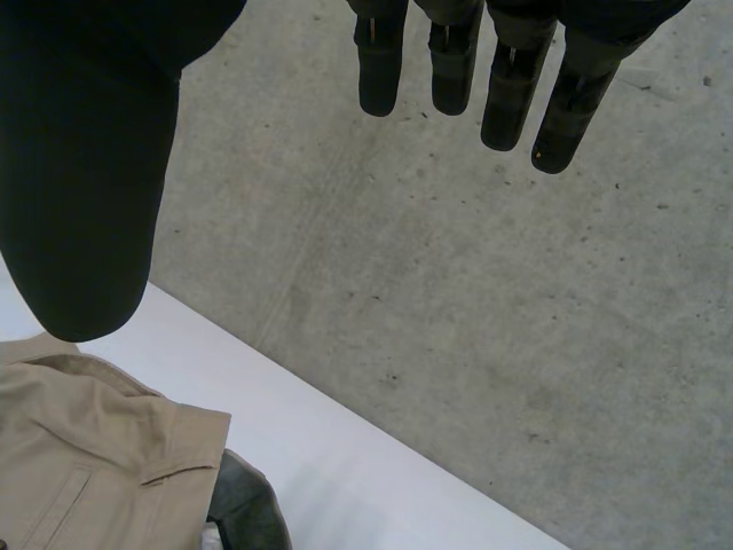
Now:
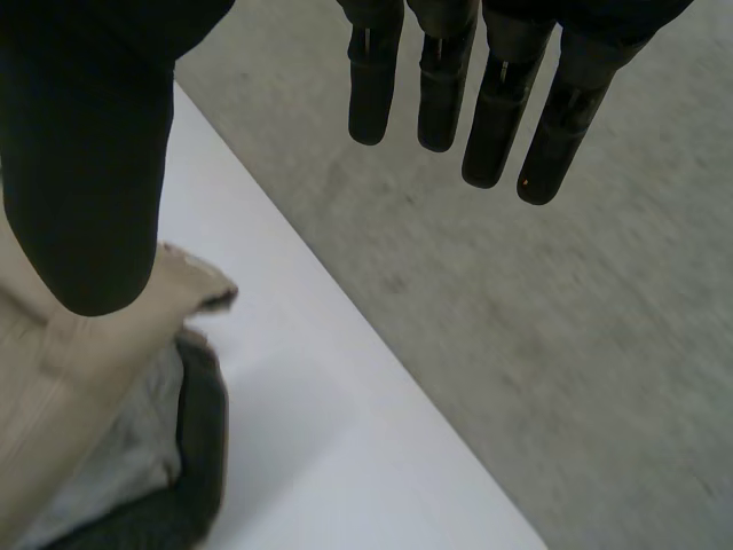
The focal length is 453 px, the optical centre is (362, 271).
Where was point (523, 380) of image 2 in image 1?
[546, 430]
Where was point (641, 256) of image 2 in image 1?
[602, 278]
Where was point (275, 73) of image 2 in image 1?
[207, 221]
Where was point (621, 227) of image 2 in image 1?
[574, 260]
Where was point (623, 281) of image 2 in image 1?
[596, 306]
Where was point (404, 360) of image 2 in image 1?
[427, 451]
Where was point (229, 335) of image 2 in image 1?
hidden
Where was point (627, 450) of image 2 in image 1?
[667, 462]
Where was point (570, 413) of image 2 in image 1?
[601, 445]
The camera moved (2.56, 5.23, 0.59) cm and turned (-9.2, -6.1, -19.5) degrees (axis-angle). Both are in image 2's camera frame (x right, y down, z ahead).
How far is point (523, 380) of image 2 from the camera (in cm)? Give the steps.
In image 1: (546, 430)
Lens distortion: small
Corrected for the turn = (546, 430) rotated by (9.2, 6.1, 19.5) degrees = (540, 417)
Parallax in y = 417 - 380 = 37 px
Pixels from centre = 417 - 271 = 146 px
Depth = (focal length * move down - pixels from centre * move ahead) / parallax = (453 * 5.23 - 146 * 0.59) / 37 = (2369.19 - 86.14) / 37 = 2283.05 / 37 = 61.7 cm
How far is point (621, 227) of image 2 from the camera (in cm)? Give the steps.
In image 1: (574, 260)
Lens distortion: small
Corrected for the turn = (574, 260) rotated by (9.2, 6.1, 19.5) degrees = (640, 270)
Parallax in y = 270 - 227 = 43 px
Pixels from centre = 270 - 271 = -1 px
Depth = (focal length * move down - pixels from centre * move ahead) / parallax = (453 * 5.23 - (-1) * 0.59) / 43 = (2369.19 - (-0.59)) / 43 = 2369.78 / 43 = 55.1 cm
